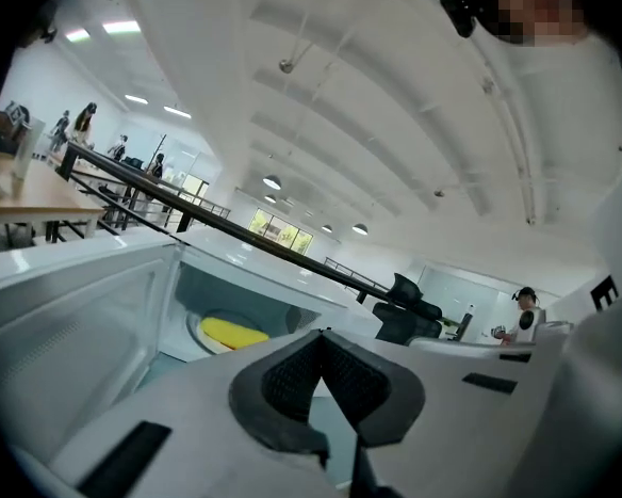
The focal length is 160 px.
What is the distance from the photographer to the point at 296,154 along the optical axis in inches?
170.54

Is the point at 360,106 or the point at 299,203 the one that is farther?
the point at 299,203

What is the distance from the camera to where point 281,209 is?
572.7cm

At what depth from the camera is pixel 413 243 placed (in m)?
4.577

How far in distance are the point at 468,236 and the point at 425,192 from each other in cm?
176.1

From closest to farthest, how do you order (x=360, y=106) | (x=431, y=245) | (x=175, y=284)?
(x=175, y=284), (x=360, y=106), (x=431, y=245)

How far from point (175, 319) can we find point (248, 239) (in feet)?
2.255

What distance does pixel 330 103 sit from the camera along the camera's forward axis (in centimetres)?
250.0

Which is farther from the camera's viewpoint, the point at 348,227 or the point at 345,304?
the point at 348,227

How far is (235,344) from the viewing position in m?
0.308

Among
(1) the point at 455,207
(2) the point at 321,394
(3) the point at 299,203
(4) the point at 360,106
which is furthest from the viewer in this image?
(3) the point at 299,203

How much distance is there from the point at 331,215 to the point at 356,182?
1.839 metres

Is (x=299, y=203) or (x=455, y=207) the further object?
(x=299, y=203)

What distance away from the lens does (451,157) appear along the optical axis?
2.073 meters

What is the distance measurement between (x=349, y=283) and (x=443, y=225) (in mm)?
4671

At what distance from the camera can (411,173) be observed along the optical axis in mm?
3246

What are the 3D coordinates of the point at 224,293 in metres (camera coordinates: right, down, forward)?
(-0.272, 0.138, 0.463)

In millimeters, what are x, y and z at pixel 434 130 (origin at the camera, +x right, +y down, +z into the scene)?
(1929, -1921, 1835)

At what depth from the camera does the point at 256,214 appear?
17.970 feet

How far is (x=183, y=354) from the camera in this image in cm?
23.4

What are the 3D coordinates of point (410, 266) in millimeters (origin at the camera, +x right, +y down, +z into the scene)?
(3535, 594, 5117)

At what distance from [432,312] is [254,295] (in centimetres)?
171.8

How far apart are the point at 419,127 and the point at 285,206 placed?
4641 mm
